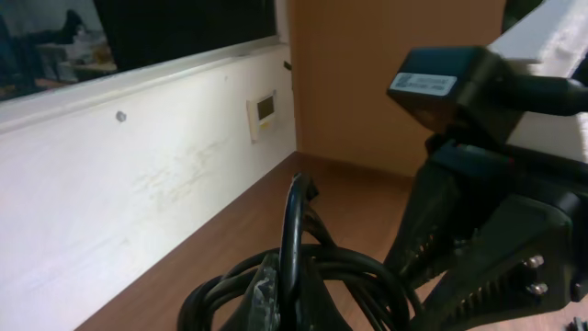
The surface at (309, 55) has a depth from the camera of 94 centimeters.
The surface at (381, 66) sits 83 centimeters from the camera.
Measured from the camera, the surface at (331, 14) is 84 centimeters away.
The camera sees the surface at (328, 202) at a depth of 83 centimeters.
